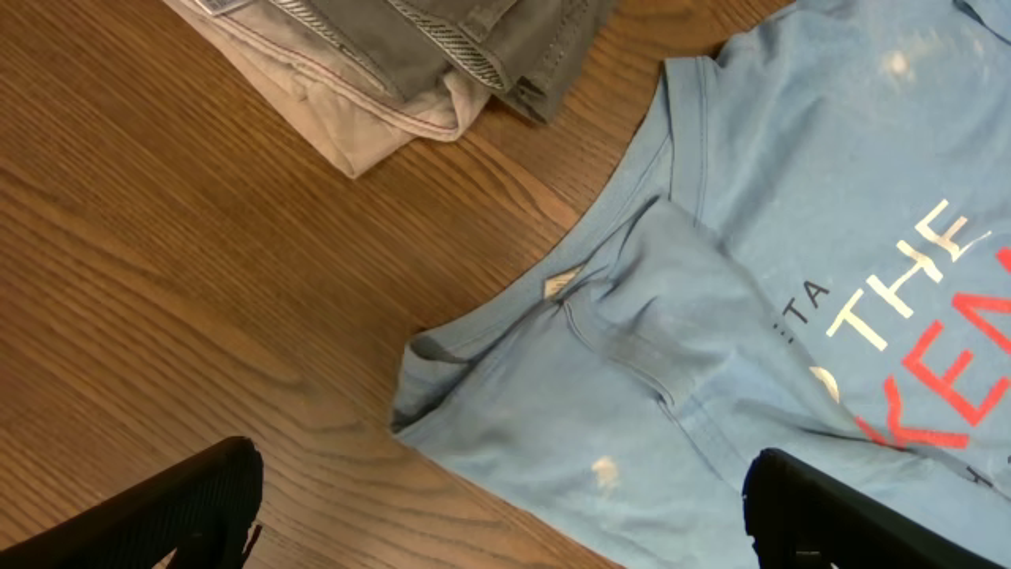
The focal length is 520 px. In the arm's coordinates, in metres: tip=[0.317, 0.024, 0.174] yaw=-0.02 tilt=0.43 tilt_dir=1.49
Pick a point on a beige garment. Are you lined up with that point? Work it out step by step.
Beige garment: pixel (324, 94)
Spot straight below the gripper: (496, 338)
Offset right in the image ≈ -0.084 m
Offset up in the image ≈ 0.121 m
Image right, in the arm's axes = (cos(yaw), sin(yaw)) = (cos(-0.02), sin(-0.02)) = (1.000, -0.020)
Image up, in the arm's axes = (-sin(yaw), cos(yaw)) = (0.020, 1.000)
Move = offset right * image right + offset up * image up = -0.084 * (1.000, -0.020) + 0.121 * (0.020, 1.000) = (-0.082, 0.123) m
New position = tip + move = (0.317, 0.024) + (-0.082, 0.123) = (0.235, 0.147) m
Distance to move = sqrt((-0.082)^2 + 0.123^2) = 0.148 m
Lined up (within 0.02 m)? 0.148 >= 0.02, so no
